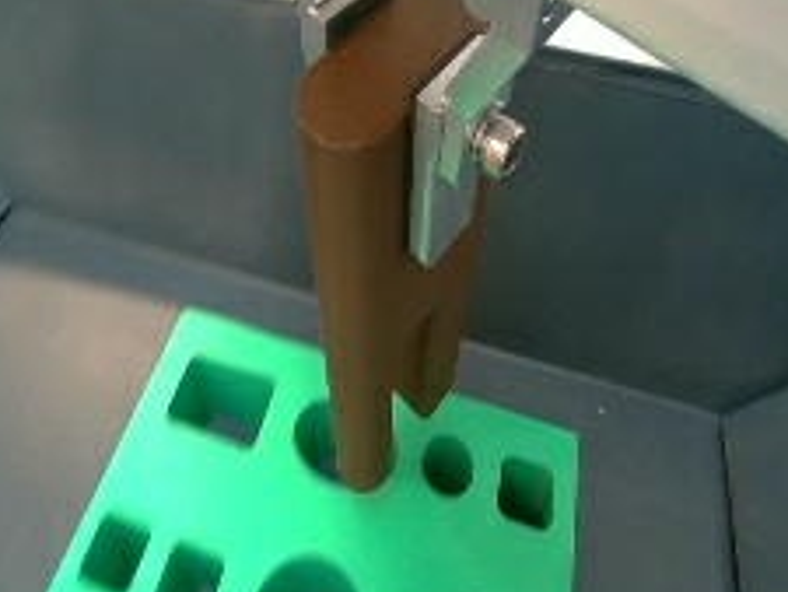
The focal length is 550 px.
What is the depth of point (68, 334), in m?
0.376
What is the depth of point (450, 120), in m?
0.111
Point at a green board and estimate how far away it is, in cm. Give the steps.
Position in the image: (215, 516)
Edge pixels: (78, 530), (572, 530)
Size in pixels = 572 − 78 = 494 px
Real size ≈ 23.5 cm
Distance = focal length × real size ÷ size in pixels = 550 × 23.5 ÷ 494 = 26.2 cm
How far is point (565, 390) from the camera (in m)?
0.354
